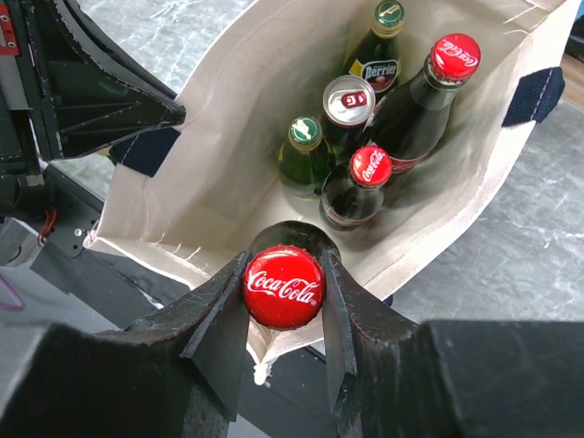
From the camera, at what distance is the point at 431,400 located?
2.9 centimetres

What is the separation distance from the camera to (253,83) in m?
0.293

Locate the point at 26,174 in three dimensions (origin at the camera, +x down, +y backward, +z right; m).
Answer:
(-0.021, -0.178, -0.137)

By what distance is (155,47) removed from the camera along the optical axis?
1.666 feet

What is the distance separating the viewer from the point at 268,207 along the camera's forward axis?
1.563 ft

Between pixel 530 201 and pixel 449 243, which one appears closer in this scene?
pixel 449 243

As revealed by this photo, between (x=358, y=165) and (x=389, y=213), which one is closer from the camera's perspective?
(x=358, y=165)

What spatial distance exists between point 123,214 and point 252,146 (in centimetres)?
16.3

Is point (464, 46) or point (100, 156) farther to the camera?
point (100, 156)

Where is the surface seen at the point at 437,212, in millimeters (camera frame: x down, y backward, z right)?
(-4, -263, 102)

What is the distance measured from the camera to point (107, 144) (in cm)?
21.2

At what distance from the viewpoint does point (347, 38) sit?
363 millimetres

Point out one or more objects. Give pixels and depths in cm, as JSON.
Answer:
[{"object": "canvas bag", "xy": [228, 119], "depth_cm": 28.6}, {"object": "can", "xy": [348, 99], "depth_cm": 35.2}]

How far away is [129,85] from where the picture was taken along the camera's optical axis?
19.1cm

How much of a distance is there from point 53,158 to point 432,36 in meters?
0.335

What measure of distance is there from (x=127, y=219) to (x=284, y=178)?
18.9cm

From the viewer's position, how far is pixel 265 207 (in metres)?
0.476

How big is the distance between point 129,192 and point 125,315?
0.294m
